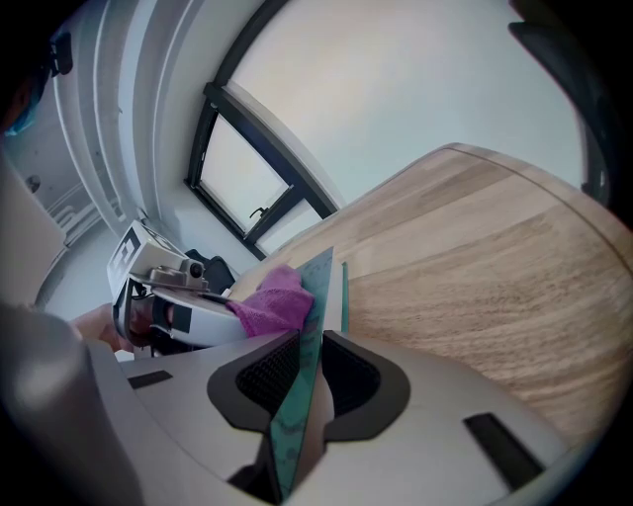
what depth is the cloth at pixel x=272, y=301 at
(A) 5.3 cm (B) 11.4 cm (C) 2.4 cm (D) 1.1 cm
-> B
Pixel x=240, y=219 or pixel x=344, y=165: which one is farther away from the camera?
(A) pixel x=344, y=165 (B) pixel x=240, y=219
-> B
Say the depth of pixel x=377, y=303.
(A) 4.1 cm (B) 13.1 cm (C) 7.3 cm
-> B
